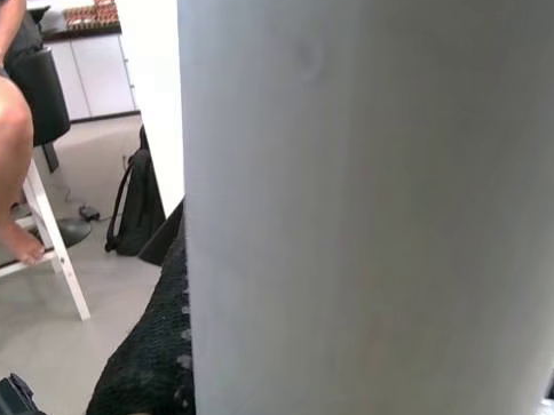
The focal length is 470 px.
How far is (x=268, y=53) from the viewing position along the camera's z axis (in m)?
0.043

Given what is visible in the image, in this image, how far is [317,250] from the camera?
0.048 metres

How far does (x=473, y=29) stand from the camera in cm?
4.0

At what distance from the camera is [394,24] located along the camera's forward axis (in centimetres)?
4.0

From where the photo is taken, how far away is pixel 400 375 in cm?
5.3

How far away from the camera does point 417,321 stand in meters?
0.050

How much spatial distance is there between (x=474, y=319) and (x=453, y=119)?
23 mm

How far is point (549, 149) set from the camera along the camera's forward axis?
0.044 meters

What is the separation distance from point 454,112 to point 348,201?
0.042 feet

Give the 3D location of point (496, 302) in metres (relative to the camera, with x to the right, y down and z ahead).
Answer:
(0.024, 0.010, 0.050)

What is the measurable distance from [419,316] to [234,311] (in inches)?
0.83

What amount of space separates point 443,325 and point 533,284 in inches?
0.42

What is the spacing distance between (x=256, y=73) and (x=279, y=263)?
0.065 ft

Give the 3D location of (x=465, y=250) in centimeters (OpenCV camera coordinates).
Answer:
(1.9, 0.4, 4.7)

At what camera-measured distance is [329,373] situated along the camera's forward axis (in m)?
0.053

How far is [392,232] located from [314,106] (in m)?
0.015

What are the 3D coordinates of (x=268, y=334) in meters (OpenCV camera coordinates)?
(-0.001, 0.015, 0.053)

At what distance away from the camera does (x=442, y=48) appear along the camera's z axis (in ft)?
0.132
